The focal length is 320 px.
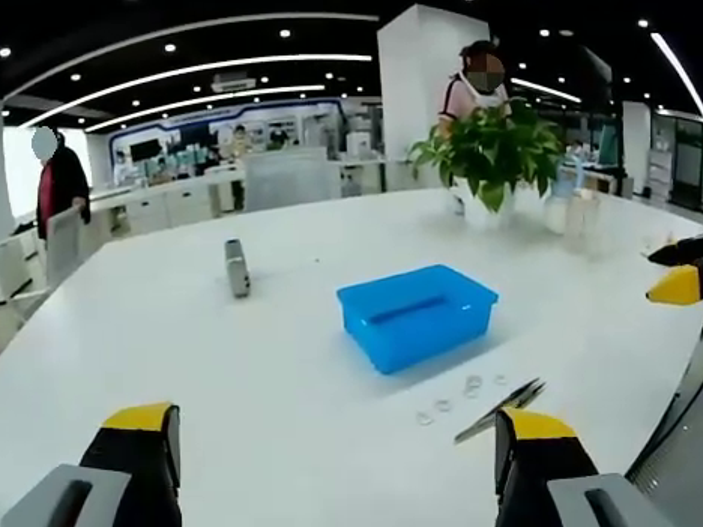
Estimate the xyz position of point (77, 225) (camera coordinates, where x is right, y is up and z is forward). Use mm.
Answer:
(-1515, 197, 1261)

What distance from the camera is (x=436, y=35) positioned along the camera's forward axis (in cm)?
255.3

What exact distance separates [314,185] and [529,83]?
447.1 centimetres

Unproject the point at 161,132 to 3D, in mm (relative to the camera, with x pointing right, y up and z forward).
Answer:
(-3304, 2270, 4471)

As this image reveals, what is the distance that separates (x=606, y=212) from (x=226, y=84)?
5447 millimetres

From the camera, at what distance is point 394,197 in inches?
45.50

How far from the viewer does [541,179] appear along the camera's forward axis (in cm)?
65.6

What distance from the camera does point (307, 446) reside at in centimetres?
24.2

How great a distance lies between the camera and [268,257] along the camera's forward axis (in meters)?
0.66

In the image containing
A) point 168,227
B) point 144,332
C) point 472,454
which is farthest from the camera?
point 168,227

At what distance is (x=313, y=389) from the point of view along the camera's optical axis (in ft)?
1.02

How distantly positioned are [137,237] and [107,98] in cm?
527.3

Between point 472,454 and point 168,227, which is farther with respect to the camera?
point 168,227

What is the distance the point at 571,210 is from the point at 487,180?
0.702ft

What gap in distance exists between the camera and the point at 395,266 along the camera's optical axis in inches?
23.14

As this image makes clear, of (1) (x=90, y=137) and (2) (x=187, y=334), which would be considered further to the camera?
(1) (x=90, y=137)

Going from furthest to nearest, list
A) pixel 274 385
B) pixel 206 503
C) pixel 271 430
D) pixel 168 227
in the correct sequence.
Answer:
pixel 168 227 > pixel 274 385 > pixel 271 430 > pixel 206 503

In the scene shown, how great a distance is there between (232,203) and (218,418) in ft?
10.72

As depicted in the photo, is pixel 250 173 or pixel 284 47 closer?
pixel 250 173

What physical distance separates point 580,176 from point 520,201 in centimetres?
41.3

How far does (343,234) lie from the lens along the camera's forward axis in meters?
0.78

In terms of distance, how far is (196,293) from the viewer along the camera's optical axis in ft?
1.71

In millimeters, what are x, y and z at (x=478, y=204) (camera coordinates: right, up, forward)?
(333, 151, 775)
